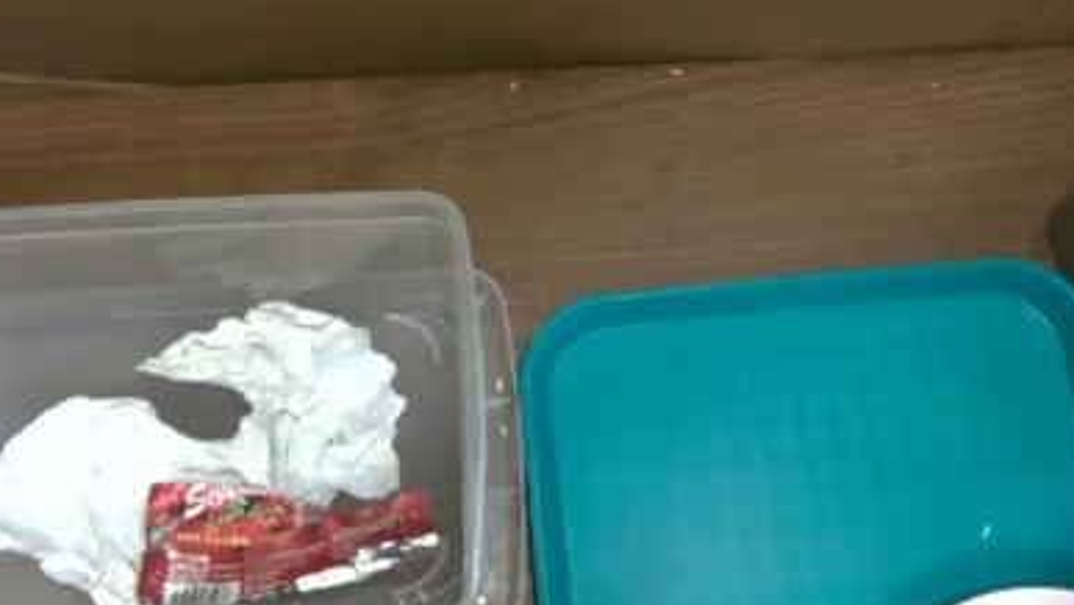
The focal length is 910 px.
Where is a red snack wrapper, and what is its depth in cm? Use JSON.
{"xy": [245, 545], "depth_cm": 41.5}
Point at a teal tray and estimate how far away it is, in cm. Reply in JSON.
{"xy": [831, 456], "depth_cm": 46.2}
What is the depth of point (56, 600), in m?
0.441
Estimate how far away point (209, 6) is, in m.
0.464
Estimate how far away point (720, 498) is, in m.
0.456
